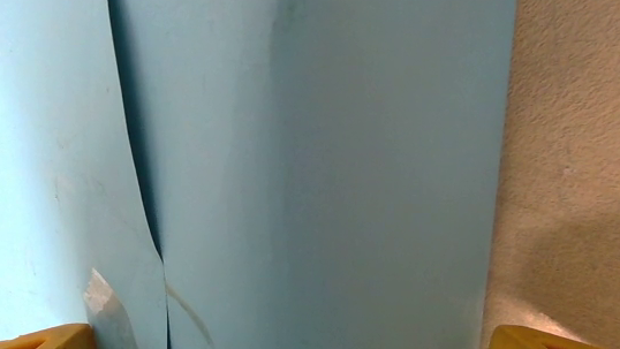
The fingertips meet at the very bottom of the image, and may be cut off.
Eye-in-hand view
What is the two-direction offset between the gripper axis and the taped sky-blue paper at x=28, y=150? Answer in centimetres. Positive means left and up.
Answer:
5.7, 3.5
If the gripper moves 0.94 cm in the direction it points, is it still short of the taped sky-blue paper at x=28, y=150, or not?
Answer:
Yes
